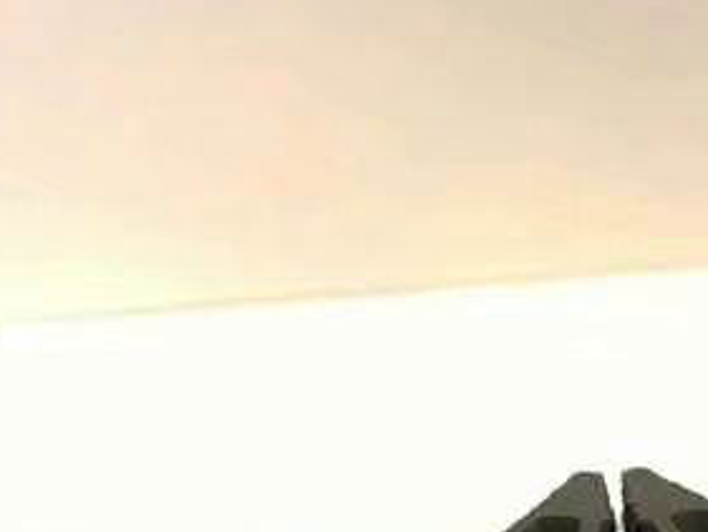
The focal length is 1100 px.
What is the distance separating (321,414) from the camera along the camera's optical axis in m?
0.699

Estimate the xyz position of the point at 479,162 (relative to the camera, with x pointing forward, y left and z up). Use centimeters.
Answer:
(71.3, -8.4, 6.7)

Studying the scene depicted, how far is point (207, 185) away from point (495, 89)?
0.193m

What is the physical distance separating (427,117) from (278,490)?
9.68 inches

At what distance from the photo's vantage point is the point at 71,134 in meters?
0.703

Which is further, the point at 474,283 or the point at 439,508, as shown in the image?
the point at 474,283

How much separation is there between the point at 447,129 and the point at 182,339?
23.1cm

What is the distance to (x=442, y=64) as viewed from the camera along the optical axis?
671 mm

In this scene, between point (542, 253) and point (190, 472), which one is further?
point (542, 253)

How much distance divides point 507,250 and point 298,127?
0.551ft

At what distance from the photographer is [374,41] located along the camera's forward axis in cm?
66.3

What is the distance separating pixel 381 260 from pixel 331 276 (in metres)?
0.037

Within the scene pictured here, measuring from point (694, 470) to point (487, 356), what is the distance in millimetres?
162

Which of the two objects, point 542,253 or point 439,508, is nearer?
point 439,508

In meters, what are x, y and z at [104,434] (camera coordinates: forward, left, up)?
(0.704, 0.149, -0.105)

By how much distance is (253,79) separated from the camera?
68.0 cm

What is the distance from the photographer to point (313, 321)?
771mm

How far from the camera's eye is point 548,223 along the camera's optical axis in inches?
29.21

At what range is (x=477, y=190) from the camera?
725mm

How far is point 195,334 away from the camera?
773 mm

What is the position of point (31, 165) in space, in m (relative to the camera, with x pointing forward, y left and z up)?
(0.716, 0.192, 0.061)
